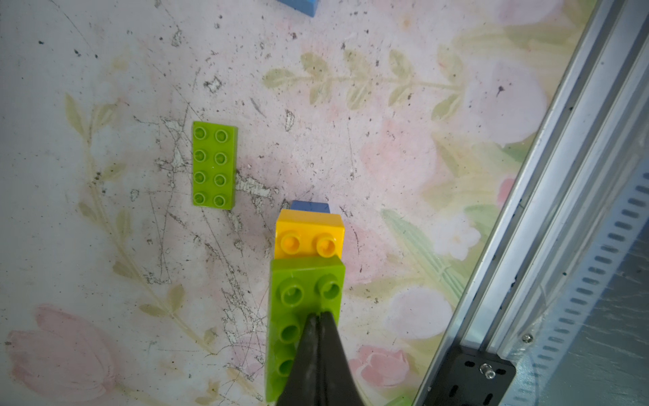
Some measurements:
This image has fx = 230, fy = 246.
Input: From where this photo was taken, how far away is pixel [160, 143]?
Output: 187 mm.
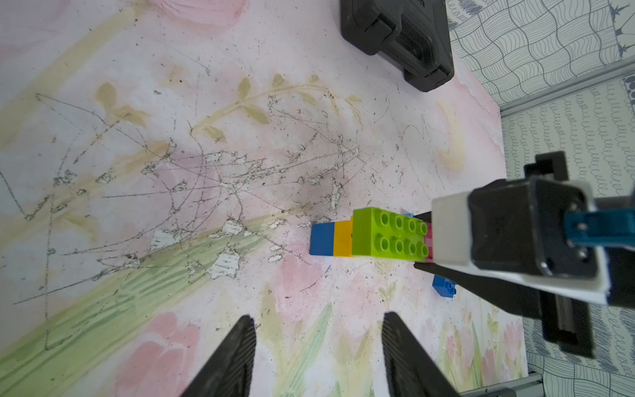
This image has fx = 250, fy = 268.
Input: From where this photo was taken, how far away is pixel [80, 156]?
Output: 174 mm.
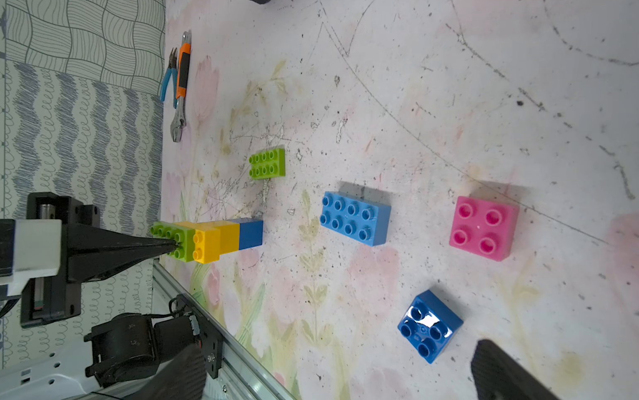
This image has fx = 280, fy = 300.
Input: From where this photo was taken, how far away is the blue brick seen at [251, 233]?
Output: 365 mm.
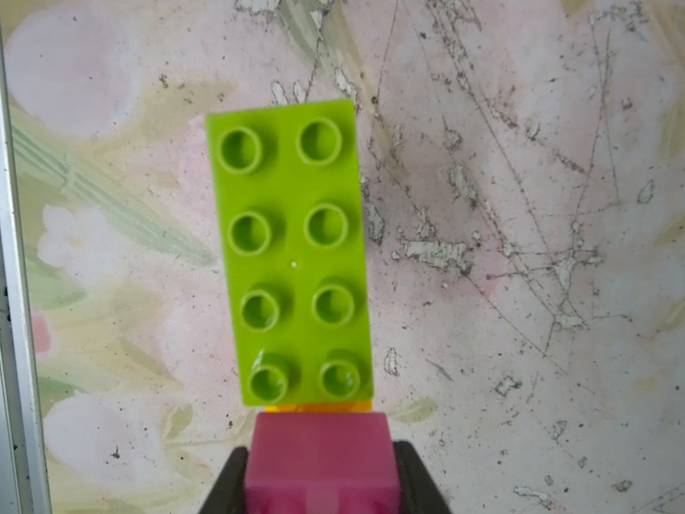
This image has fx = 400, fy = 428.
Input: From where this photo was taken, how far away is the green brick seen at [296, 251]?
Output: 86 mm.
